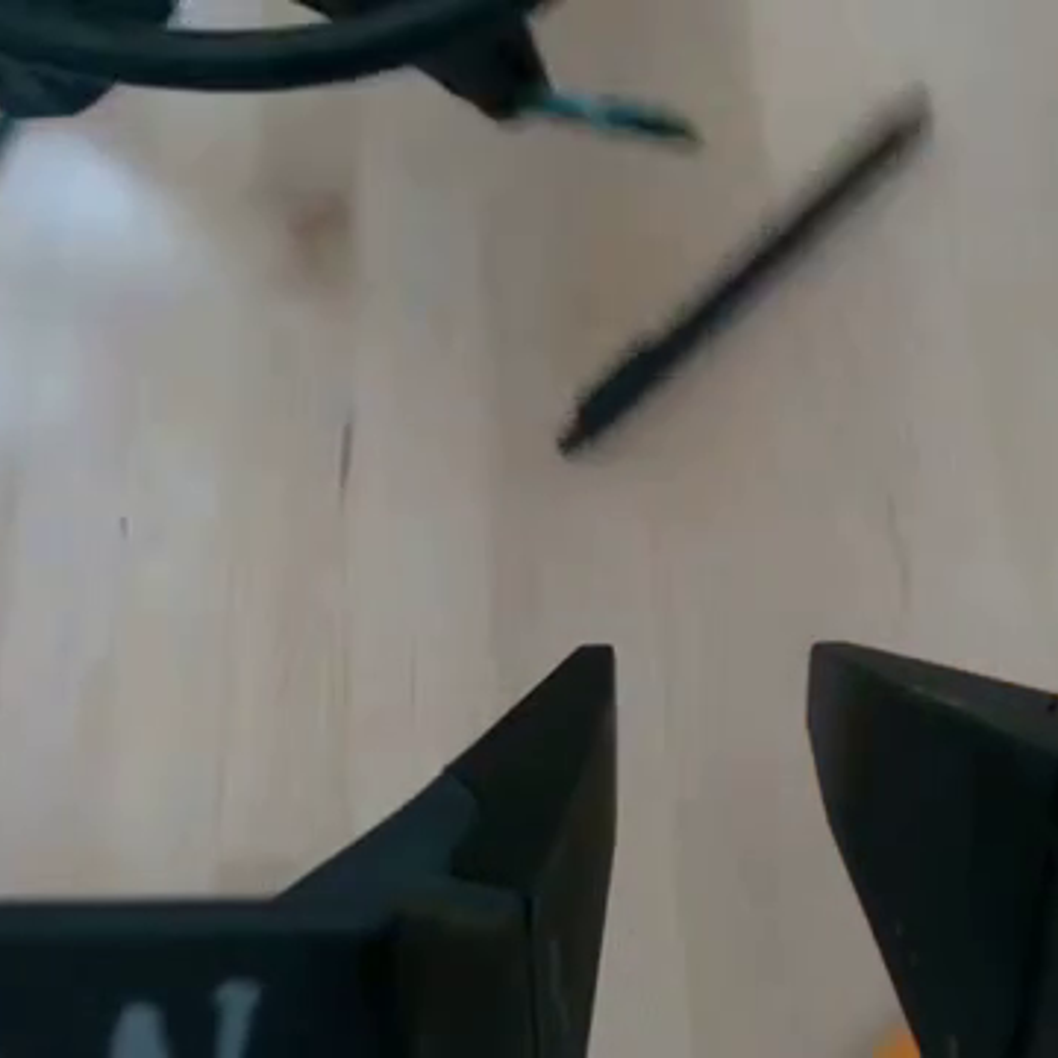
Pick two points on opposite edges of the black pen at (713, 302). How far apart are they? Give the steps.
True size ~ 14.6 cm
Edge pixels: (560, 449), (926, 100)
Size in pixels = sqrt((926 - 560)**2 + (449 - 100)**2) = 506 px
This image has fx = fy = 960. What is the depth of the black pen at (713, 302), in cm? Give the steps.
Distance from the camera = focal length * true size / size in pixels = 960 * 14.6 / 506 = 27.7 cm
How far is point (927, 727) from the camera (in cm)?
8.0
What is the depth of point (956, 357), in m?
0.25
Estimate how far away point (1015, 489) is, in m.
0.24
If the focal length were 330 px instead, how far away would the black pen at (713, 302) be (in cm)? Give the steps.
Distance from the camera = focal length * true size / size in pixels = 330 * 14.6 / 506 = 9.5 cm
